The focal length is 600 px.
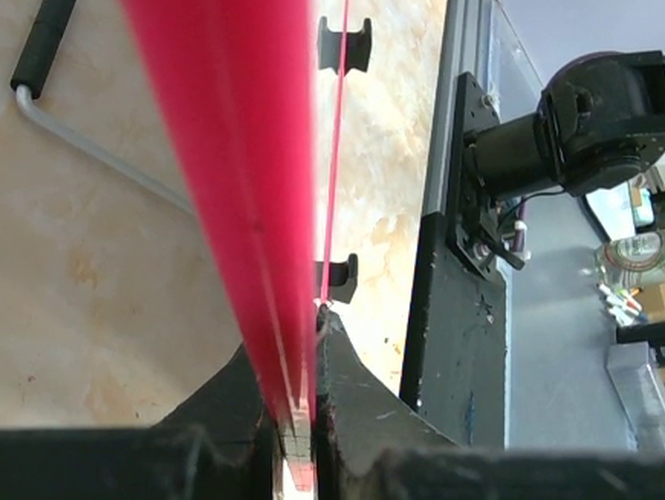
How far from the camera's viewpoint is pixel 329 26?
0.381m

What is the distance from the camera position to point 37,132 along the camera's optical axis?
0.201 metres

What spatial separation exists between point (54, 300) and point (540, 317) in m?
0.489

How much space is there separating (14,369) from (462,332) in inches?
12.51

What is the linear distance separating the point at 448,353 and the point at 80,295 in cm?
26.9

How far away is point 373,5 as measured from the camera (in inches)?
17.66

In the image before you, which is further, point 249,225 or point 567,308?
point 567,308

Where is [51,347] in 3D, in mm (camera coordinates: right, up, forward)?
(-91, -32, 187)

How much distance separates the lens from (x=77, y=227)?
205 millimetres

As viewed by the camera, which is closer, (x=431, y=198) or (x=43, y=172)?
(x=43, y=172)

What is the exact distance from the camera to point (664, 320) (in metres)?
0.750

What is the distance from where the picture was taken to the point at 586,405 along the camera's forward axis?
0.635 meters

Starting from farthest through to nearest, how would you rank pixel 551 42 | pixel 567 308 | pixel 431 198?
pixel 551 42, pixel 567 308, pixel 431 198

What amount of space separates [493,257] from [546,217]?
0.701 feet

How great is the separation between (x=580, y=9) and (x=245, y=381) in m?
0.740

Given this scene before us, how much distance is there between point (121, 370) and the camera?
20.6 centimetres

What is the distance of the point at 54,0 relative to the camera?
0.699ft

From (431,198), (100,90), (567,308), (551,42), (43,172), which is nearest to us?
(43,172)

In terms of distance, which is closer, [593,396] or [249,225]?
[249,225]

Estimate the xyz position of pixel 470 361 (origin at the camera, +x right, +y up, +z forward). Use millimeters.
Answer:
(97, -79, 429)

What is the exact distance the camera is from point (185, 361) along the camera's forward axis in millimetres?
231

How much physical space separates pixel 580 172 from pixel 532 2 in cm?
36.1

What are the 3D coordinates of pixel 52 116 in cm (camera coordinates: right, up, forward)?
(-10.0, 4.8, 20.6)
